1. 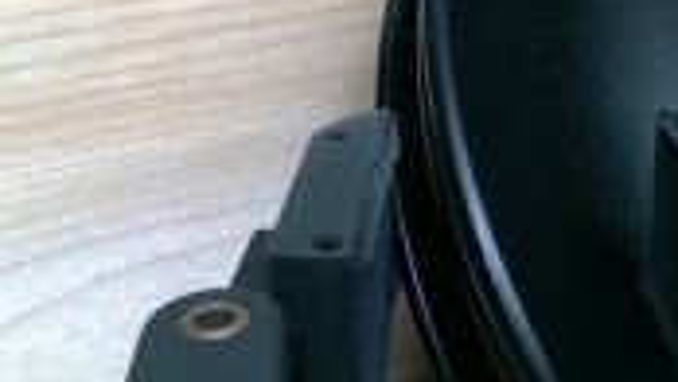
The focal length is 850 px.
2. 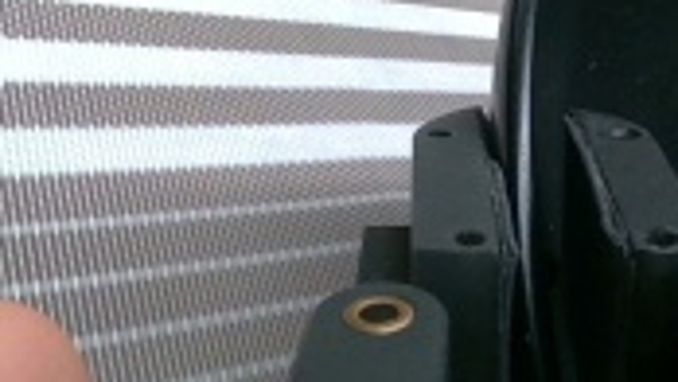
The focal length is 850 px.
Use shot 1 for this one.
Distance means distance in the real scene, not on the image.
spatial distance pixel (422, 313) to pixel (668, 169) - 3.2 centimetres
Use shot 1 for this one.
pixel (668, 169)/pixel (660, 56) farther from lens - pixel (660, 56)
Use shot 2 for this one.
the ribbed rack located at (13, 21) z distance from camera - 20.4 centimetres
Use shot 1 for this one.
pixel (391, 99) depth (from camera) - 10.5 centimetres
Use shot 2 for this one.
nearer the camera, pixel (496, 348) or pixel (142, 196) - pixel (496, 348)
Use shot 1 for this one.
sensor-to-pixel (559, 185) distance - 10.9 centimetres
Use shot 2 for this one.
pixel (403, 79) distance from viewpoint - 26.6 centimetres
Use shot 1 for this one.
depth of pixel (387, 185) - 8.8 centimetres
